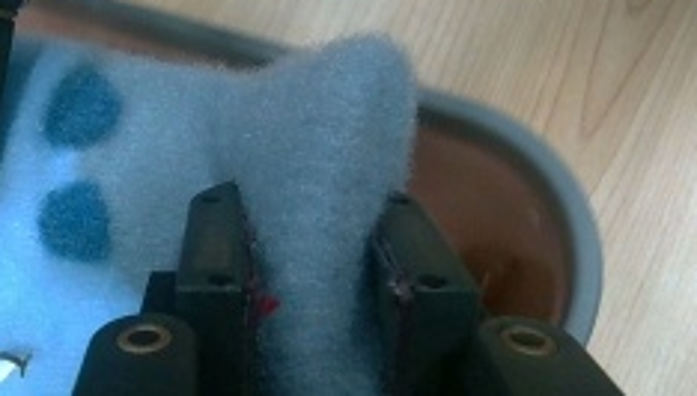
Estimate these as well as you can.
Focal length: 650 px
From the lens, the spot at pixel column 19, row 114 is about 10.5 cm away.
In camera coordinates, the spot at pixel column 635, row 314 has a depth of 21.1 cm.
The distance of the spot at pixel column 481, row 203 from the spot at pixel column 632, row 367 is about 8.0 cm.
